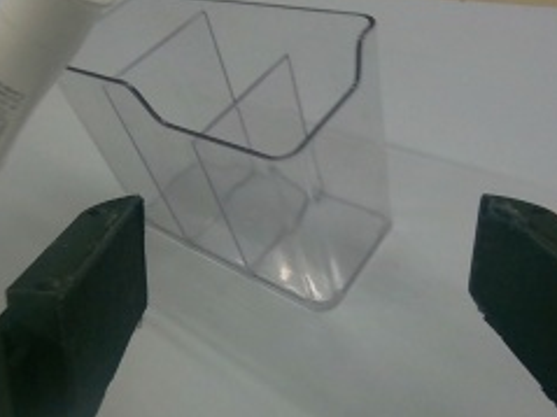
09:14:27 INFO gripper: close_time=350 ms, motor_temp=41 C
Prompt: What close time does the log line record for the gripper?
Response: 350 ms

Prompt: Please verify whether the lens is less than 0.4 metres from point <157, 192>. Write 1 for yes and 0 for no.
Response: 1

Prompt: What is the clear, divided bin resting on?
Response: The clear bin is resting on a flat, whitish surface.

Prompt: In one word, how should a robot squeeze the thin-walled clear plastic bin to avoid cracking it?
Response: Gently

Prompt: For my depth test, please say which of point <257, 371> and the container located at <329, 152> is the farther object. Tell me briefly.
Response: Probably point <257, 371>.

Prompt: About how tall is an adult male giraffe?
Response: An adult male giraffe is about 5 to 5.5 metres tall.

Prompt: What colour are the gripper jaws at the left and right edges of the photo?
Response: Very dark green, almost black

